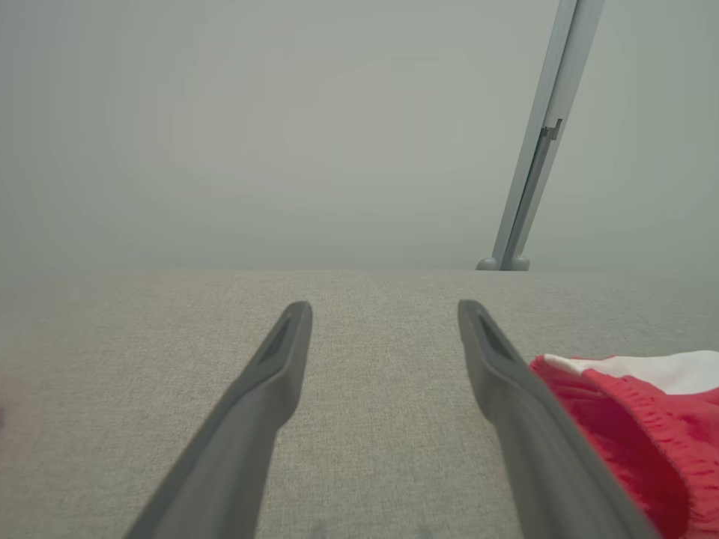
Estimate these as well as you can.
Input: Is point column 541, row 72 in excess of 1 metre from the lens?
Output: No
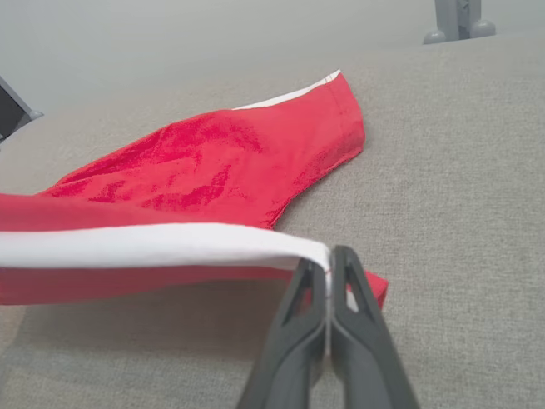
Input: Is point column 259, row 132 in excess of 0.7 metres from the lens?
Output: No
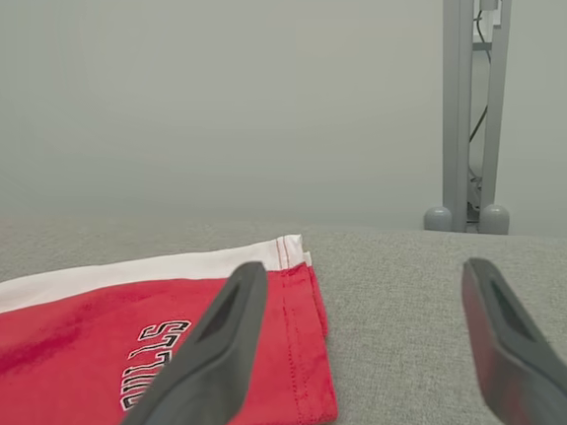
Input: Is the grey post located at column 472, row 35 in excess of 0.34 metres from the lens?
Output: Yes
